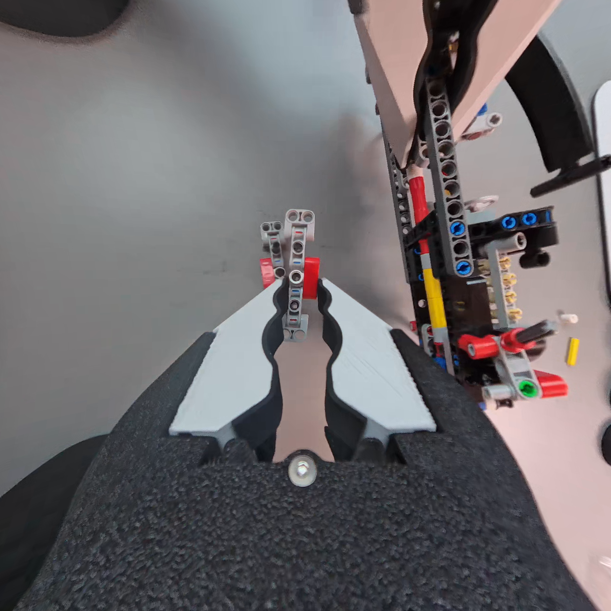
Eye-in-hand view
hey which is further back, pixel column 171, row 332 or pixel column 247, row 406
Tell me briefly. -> Pixel column 171, row 332 is the farther one.
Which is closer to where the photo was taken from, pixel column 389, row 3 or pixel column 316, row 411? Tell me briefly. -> Pixel column 389, row 3 is in front.
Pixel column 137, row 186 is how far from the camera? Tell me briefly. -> Estimated at 7 inches.
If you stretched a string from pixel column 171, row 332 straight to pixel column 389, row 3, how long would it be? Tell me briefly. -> Best guess: 7 inches.
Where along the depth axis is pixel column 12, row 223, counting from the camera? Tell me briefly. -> 6 inches, roughly.
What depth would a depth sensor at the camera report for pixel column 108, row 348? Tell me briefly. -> 6 inches from the camera.
